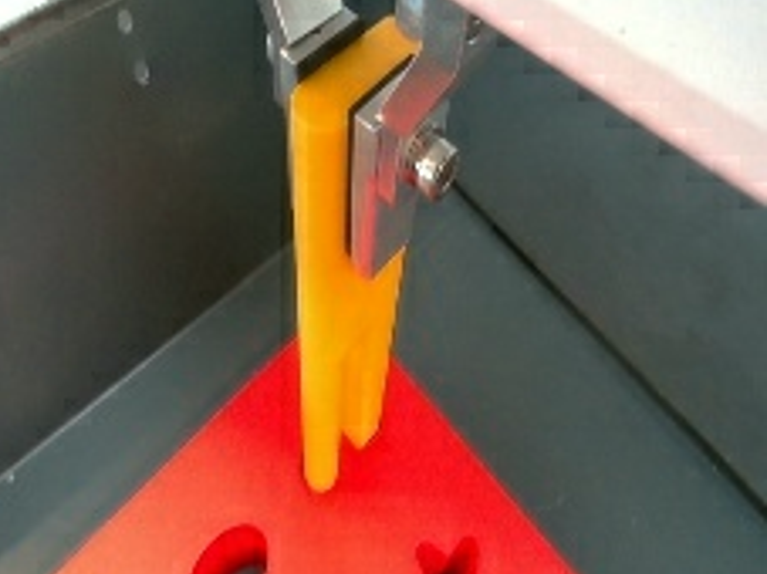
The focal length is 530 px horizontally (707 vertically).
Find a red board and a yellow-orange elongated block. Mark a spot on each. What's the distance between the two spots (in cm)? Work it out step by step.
Red board: at (349, 572), depth ≈ 22.0 cm
Yellow-orange elongated block: at (346, 319), depth ≈ 16.6 cm
Offset across the image ≈ 8.0 cm
Depth offset = 22.0 - 16.6 = 5.4 cm
Distance = √(offset across the image² + depth offset²) = √(8.0² + 5.4²) = 9.7 cm
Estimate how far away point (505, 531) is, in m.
0.23
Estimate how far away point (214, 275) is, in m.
0.33
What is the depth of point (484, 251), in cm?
35.7
